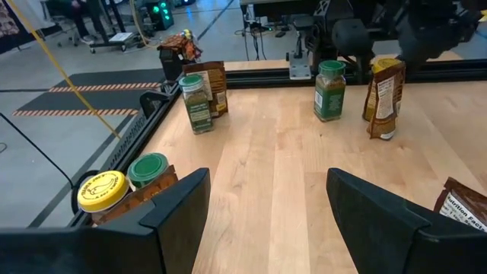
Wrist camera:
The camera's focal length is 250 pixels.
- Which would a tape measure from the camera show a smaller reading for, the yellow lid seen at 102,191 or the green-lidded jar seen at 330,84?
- the yellow lid
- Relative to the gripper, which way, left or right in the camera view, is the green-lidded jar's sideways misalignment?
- right
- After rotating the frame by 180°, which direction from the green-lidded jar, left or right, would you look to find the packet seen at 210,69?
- right
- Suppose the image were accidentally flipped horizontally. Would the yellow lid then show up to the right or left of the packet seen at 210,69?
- right
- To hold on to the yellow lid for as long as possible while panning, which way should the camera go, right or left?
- left
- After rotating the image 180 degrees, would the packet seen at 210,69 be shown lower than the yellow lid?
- yes
